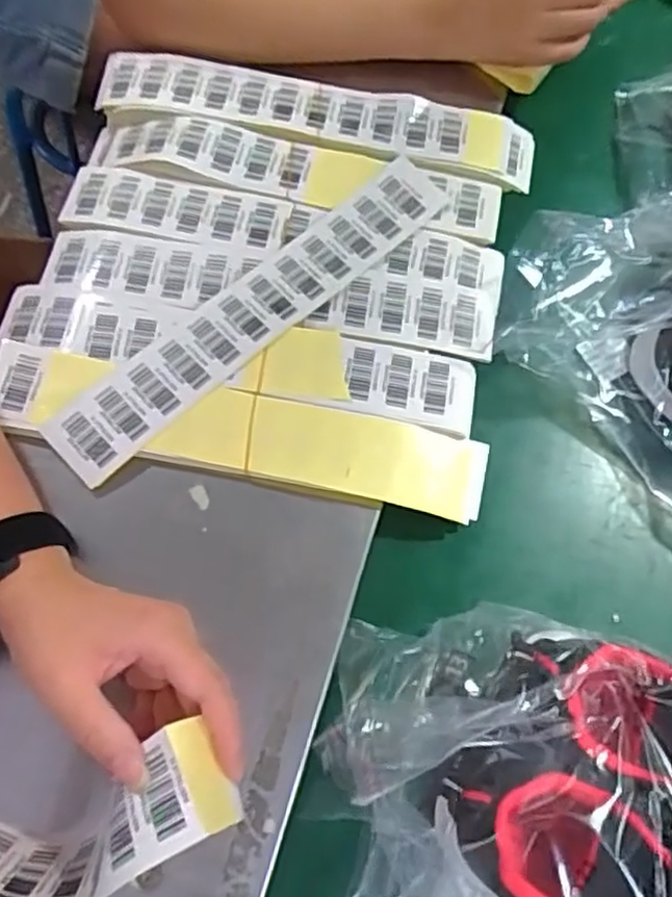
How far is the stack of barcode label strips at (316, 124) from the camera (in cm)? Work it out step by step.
Endpoints: (103, 72), (534, 159)
Physical size ~ 33.7 cm
Apparent size = sqrt((534 - 103)**2 + (159 - 72)**2) = 440 px
Focal length ~ 700 px
Depth = focal length * physical size / apparent size = 700 * 33.7 / 440 = 53.6 cm
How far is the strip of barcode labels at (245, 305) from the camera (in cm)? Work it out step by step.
Endpoints: (64, 463), (423, 171)
Physical size ~ 31.4 cm
Apparent size = sqrt((423 - 64)**2 + (463 - 171)**2) = 463 px
Depth = focal length * physical size / apparent size = 700 * 31.4 / 463 = 47.5 cm
